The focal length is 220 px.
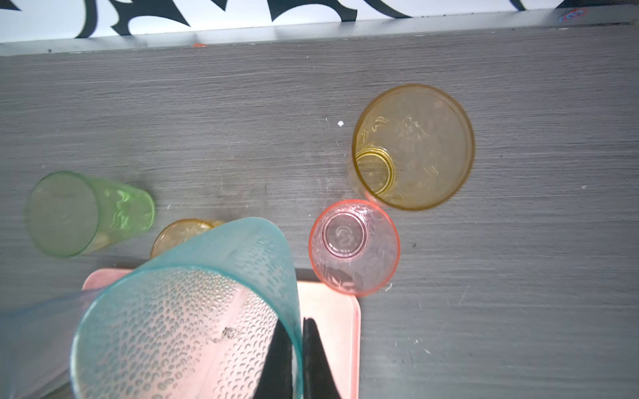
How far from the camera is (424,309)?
288mm

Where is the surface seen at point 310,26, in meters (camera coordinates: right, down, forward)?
(0.005, -0.236, 0.320)

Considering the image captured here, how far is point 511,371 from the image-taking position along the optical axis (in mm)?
278

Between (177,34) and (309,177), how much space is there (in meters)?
0.287

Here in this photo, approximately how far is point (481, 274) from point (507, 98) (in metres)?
0.213

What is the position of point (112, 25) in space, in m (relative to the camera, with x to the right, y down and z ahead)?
(-0.286, -0.244, 0.329)

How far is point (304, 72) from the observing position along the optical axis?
0.304 m

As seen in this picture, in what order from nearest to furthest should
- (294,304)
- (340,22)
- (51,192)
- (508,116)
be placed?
1. (294,304)
2. (51,192)
3. (508,116)
4. (340,22)

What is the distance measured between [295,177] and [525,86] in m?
0.314

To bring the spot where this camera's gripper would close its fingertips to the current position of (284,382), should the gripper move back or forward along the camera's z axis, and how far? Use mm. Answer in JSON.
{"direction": "back", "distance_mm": 36}

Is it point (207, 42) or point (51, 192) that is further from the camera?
point (207, 42)

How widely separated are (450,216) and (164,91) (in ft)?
1.390

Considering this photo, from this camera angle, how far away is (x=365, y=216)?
0.213m

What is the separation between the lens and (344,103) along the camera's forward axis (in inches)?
11.78

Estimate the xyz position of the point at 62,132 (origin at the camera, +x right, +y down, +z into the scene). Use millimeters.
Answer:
(-361, -97, 330)

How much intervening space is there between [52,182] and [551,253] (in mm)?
579

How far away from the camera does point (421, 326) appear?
0.287 metres

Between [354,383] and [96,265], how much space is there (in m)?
0.392

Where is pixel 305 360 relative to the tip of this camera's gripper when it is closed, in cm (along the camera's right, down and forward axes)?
(0.1, -0.5, -2.6)

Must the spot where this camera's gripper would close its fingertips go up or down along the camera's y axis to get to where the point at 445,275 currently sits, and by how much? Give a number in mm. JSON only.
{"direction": "down", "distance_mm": 38}

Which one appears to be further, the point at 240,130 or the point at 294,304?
the point at 240,130

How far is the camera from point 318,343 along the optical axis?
0.077 m

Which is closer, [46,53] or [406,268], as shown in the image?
[406,268]

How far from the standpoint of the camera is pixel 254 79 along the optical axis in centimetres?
30.9

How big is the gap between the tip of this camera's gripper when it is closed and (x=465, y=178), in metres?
0.143

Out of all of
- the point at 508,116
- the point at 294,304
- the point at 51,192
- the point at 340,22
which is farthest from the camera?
the point at 340,22

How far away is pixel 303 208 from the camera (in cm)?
30.1
